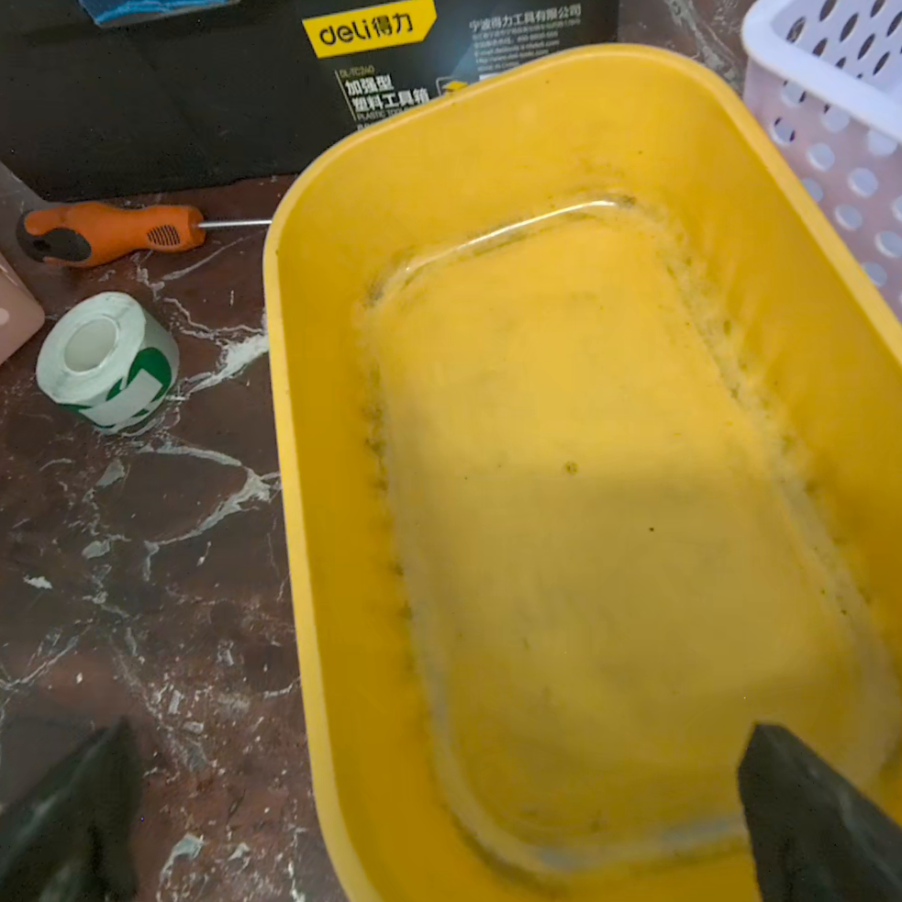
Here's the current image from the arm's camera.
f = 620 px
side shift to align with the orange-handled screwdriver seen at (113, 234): Left 6.5 inches
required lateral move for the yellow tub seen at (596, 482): Right
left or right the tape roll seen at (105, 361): Left
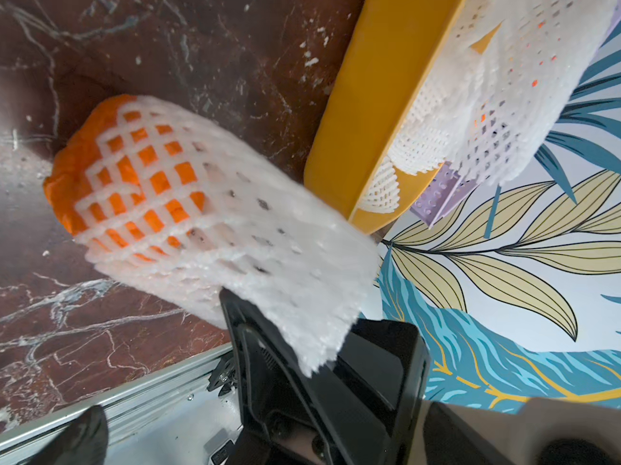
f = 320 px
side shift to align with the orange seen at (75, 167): Left 2.7 inches
